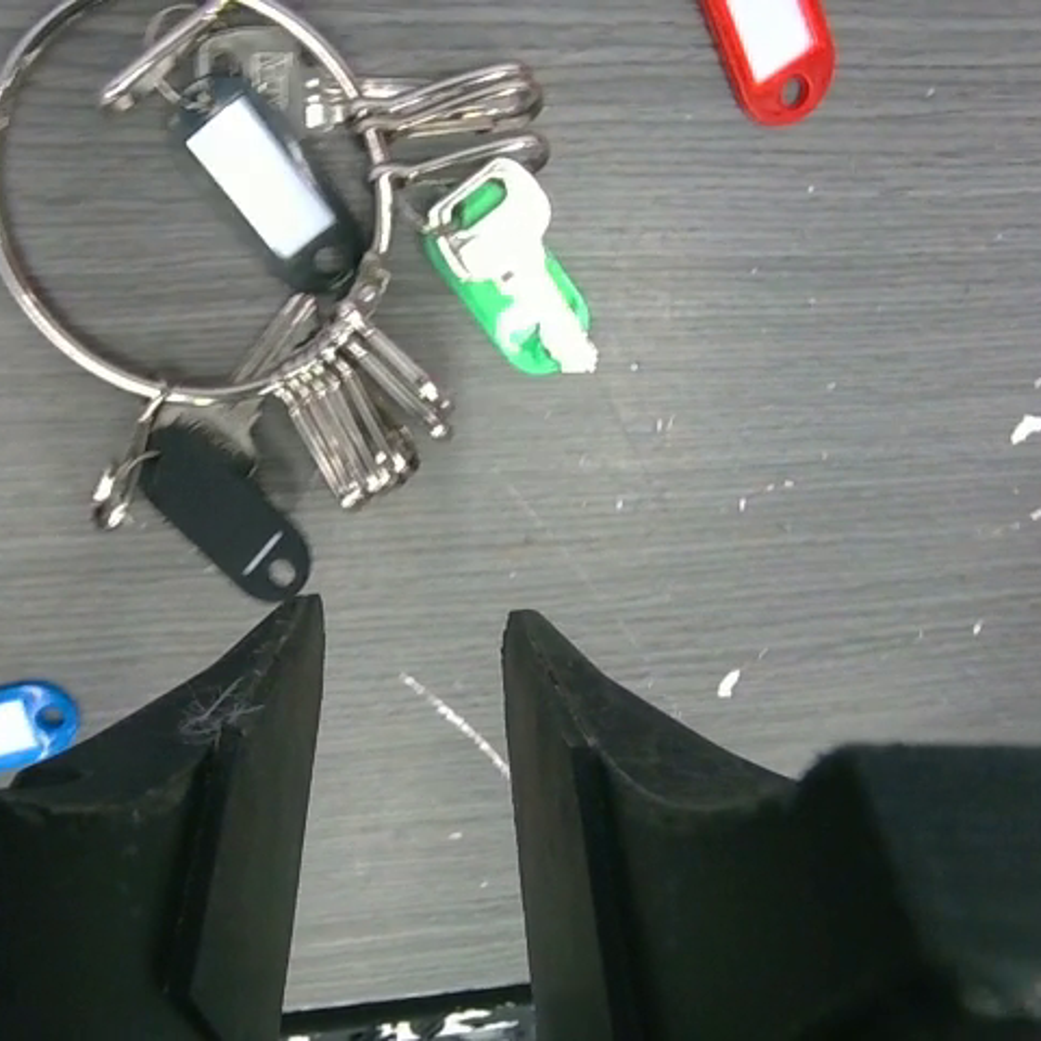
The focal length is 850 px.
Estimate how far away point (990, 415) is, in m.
0.226
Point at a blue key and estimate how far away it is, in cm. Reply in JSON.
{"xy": [24, 725], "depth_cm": 21.6}
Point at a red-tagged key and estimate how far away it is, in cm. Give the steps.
Location: (777, 48)
Opposite edges: (725, 68), (829, 33)
Span in pixels = √((829 − 725)² + (68 − 33)²) = 110 px
Physical span ≈ 2.3 cm
Distance from the camera = focal length × physical span / span in pixels = 850 × 2.3 / 110 = 17.8 cm
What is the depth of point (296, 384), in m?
0.193
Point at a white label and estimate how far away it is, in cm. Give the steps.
Location: (237, 150)
Opposite edges: (233, 202), (289, 157)
Span in pixels = √((289 − 233)² + (202 − 157)²) = 72 px
Physical span ≈ 1.5 cm
Distance from the camera = focal length × physical span / span in pixels = 850 × 1.5 / 72 = 17.7 cm
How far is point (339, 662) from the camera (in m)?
0.226
